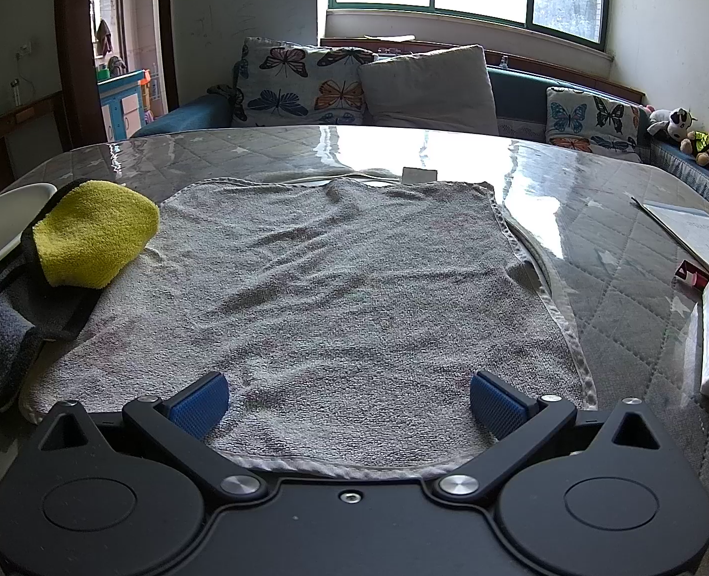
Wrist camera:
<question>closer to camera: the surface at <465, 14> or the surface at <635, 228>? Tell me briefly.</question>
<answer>Should be the surface at <635, 228>.</answer>
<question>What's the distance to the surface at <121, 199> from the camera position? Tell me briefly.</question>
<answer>Maybe 201 millimeters.</answer>
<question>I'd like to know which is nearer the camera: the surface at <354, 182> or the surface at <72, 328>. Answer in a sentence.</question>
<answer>The surface at <72, 328> is nearer the lens.</answer>
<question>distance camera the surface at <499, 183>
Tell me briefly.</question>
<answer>Maybe 337 millimeters.</answer>
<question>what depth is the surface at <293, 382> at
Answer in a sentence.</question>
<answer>It's roughly 158 millimeters from the lens.</answer>
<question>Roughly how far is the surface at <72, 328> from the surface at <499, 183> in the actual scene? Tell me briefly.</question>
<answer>~369 millimeters</answer>
